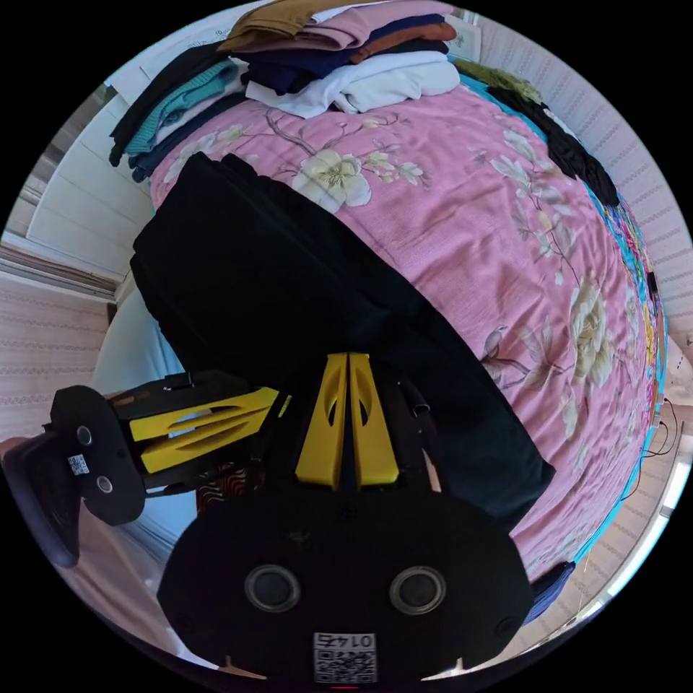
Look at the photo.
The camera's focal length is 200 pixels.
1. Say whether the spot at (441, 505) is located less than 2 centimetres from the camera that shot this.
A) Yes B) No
B
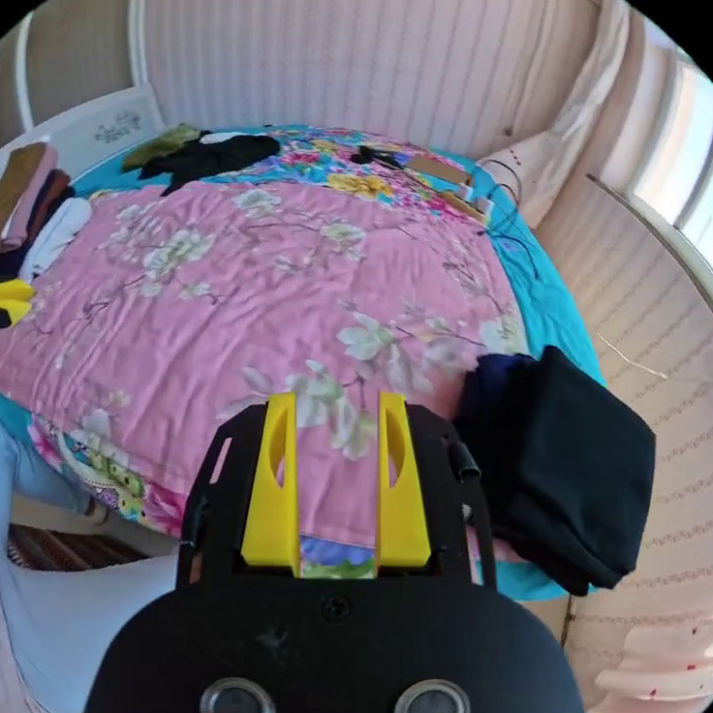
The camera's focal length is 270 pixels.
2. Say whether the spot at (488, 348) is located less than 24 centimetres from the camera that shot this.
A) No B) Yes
A
